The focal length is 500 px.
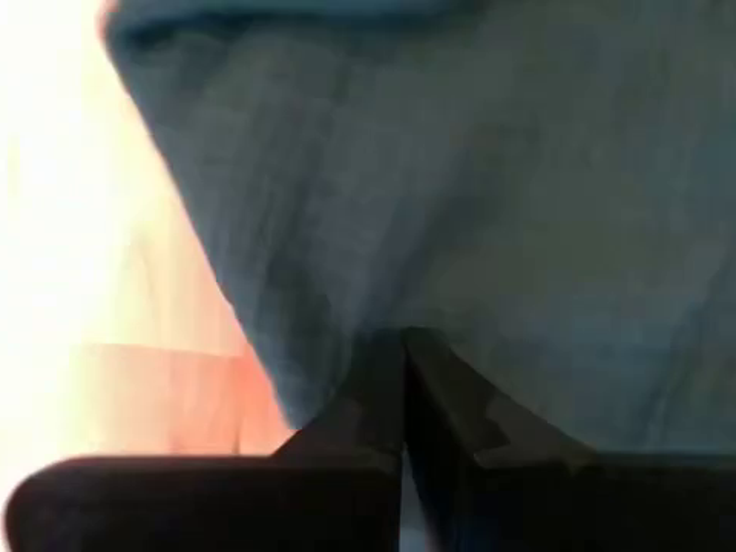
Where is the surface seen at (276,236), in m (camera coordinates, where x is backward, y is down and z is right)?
(-0.119, -0.009, -0.022)

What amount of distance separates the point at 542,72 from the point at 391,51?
0.034 m

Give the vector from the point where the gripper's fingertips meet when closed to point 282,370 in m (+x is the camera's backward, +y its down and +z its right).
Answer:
(-0.010, 0.004, -0.028)

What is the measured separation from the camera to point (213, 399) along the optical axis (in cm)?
12.3

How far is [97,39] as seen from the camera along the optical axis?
126 mm

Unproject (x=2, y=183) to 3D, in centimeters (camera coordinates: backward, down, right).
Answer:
(-12.9, -2.5, -9.8)

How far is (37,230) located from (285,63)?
7.9 centimetres

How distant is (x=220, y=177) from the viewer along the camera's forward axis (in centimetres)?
12.0

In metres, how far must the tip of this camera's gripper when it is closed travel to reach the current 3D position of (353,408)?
0.041

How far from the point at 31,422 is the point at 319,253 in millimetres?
92

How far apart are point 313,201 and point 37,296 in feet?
0.261

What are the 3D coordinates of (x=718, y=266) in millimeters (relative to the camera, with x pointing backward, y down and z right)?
(-109, -2, 75)

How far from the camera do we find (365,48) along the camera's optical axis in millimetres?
116

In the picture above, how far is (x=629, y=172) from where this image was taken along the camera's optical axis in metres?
0.110

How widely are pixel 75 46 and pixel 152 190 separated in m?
0.044

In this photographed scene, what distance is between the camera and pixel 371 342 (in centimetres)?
11.5

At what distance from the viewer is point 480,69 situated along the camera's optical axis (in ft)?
0.370

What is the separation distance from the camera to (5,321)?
5.12 inches

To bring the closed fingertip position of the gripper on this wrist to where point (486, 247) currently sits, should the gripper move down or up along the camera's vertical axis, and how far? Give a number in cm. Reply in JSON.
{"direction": "up", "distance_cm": 2.5}

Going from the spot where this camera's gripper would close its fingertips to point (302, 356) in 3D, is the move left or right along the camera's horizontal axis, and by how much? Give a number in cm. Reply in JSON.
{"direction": "left", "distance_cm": 2.3}

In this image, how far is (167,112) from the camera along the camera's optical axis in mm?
123

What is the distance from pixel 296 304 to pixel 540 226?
0.192 ft
